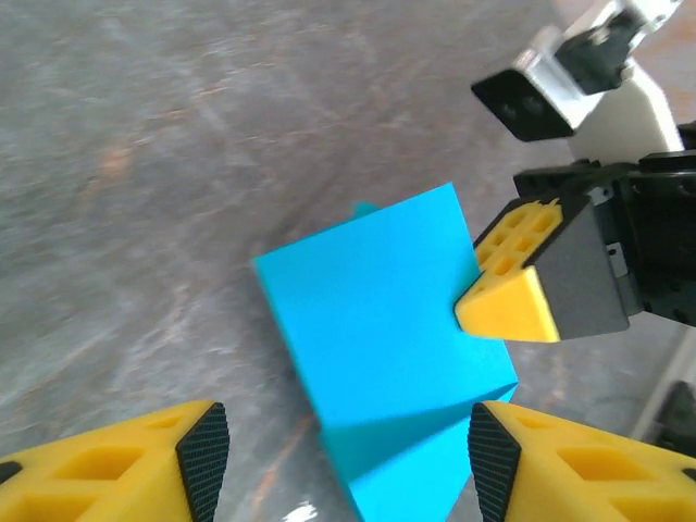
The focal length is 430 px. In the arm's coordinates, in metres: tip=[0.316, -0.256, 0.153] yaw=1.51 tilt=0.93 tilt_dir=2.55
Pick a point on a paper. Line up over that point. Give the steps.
Paper: pixel (382, 338)
Spot straight below the gripper: (190, 410)
Gap right in the picture ≈ 0.057 m
Gap up in the picture ≈ 0.029 m
Picture right, in the arm's axes = (cos(yaw), sin(yaw)) = (cos(1.51), sin(1.51)) = (0.061, 0.998)
Picture up, in the arm's axes = (-sin(yaw), cos(yaw)) = (-0.998, 0.061)
Move = gap right × picture right + gap up × picture up = 0.057 × (0.061, 0.998) + 0.029 × (-0.998, 0.061) = (-0.025, 0.059) m
Target = tip + move = (0.316, -0.256) + (-0.025, 0.059) = (0.291, -0.197) m
Length of the move = √((-0.025)² + 0.059²) = 0.064 m
Lined up before moving (within 0.02 m)? 0.064 ≥ 0.02, so no
